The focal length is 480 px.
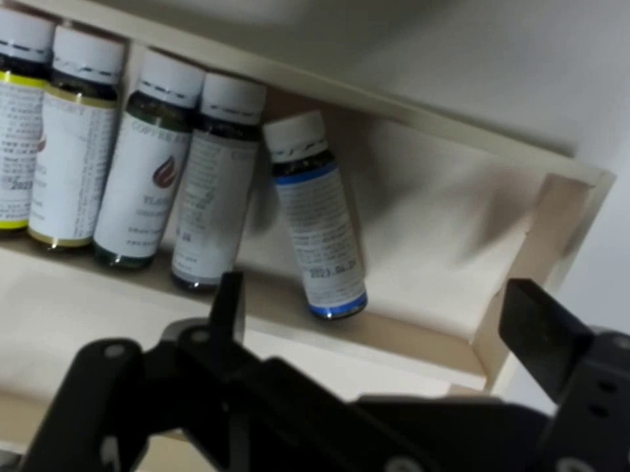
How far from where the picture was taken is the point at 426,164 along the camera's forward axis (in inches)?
7.45

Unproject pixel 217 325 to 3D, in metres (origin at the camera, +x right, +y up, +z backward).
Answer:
(-0.025, -0.023, -0.122)

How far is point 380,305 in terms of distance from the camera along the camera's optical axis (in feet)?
0.68

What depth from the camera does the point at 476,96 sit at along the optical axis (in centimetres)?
18.5

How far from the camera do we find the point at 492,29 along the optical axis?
0.18 m

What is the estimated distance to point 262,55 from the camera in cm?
17.4

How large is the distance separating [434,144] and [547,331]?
8.1 centimetres

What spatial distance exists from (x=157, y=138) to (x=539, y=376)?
0.460ft

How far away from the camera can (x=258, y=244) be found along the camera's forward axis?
19.7 cm

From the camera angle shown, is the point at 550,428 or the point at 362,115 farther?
the point at 362,115

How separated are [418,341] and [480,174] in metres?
0.07

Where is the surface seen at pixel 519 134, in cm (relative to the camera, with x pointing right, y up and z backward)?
(7.8, 3.9, -19.0)

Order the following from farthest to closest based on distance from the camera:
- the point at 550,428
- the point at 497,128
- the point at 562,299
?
the point at 562,299
the point at 497,128
the point at 550,428

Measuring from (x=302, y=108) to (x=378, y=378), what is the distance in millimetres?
125

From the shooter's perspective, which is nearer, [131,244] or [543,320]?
[543,320]

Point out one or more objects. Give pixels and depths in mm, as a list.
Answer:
- blue-banded bottle (319,223): 173 mm
- tray (435,223): 198 mm

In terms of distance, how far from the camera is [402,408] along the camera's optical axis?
0.10 meters

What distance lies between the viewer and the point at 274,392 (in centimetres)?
8.9
